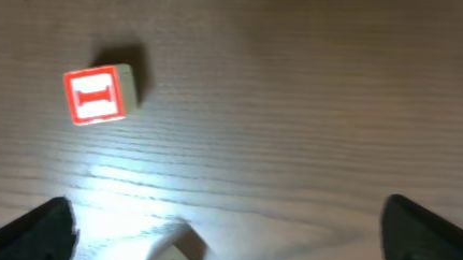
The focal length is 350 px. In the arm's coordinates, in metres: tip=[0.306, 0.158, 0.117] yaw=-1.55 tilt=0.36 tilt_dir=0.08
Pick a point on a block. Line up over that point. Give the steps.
Block: at (100, 87)
Spot straight below the gripper: (227, 136)
Gap right in the image ≈ -0.069 m
Gap up in the image ≈ 0.032 m
Image right, in the arm's axes = (cos(yaw), sin(yaw)) = (cos(-1.55), sin(-1.55)) = (0.021, -1.000)
Image up, in the arm's axes = (-sin(yaw), cos(yaw)) = (1.000, 0.021)
Move = gap right * image right + gap up * image up = -0.069 * (0.021, -1.000) + 0.032 * (1.000, 0.021) = (0.031, 0.070) m
Target = tip + move = (0.306, 0.158) + (0.031, 0.070) = (0.337, 0.228) m
Distance to move = sqrt(0.031^2 + 0.070^2) = 0.077 m
Lined up already (within 0.02 m)? 0.077 >= 0.02, so no
